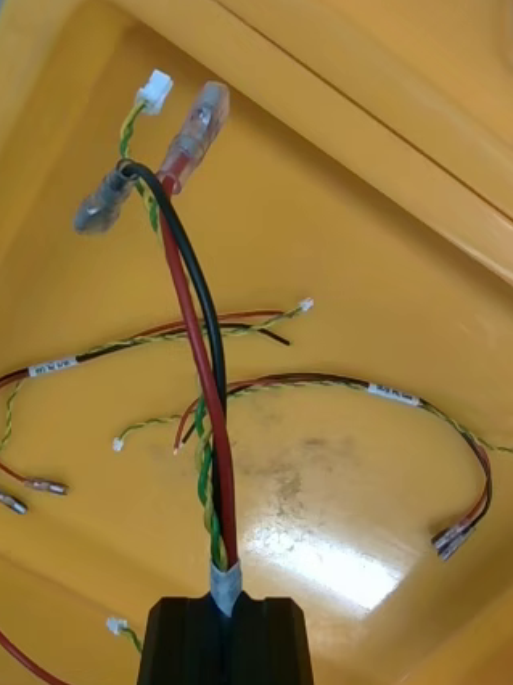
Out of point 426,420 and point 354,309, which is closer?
point 354,309

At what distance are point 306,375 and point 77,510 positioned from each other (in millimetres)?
137

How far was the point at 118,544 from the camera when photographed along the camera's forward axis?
12.92 inches

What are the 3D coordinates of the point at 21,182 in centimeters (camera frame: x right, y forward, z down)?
(-9.1, 23.9, -6.2)

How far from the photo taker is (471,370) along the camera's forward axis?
0.28m

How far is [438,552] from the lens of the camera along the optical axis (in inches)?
12.73

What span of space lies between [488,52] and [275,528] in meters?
0.23

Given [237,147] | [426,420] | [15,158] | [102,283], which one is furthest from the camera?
[426,420]

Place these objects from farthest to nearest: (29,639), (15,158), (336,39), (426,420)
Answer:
(29,639) > (426,420) > (15,158) > (336,39)

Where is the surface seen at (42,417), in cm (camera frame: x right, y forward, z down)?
(-10.0, 29.4, 3.5)

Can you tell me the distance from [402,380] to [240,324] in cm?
7.5

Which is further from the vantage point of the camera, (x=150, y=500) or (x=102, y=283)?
(x=150, y=500)

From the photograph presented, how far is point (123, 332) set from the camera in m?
0.27

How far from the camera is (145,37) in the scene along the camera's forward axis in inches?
8.77

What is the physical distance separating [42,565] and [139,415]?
0.11m

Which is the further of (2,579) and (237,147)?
(2,579)

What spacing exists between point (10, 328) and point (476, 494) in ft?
0.75

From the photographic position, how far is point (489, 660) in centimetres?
32.8

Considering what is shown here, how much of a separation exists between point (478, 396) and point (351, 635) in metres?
0.16

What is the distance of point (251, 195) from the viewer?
246mm

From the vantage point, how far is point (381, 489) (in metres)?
0.31

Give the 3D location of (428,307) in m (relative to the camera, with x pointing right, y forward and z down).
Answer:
(0.071, 0.266, -0.015)

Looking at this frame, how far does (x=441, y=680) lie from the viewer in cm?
34.7
